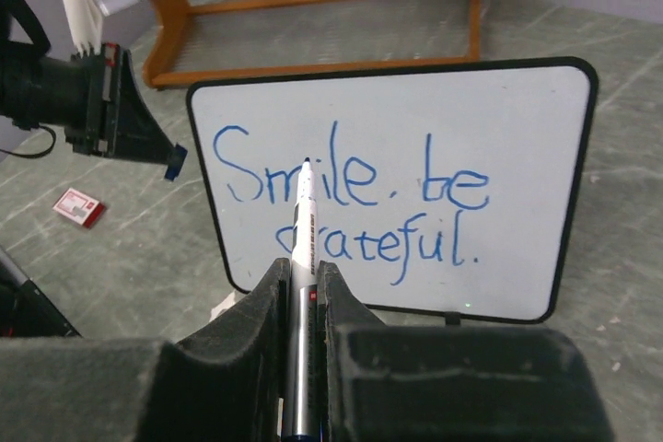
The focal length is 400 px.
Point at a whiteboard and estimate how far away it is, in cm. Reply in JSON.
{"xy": [443, 146], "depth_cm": 28.6}
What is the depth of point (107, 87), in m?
0.345
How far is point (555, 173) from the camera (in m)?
0.272
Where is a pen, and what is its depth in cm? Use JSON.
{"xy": [299, 401], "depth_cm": 9.9}
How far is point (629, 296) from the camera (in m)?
0.350
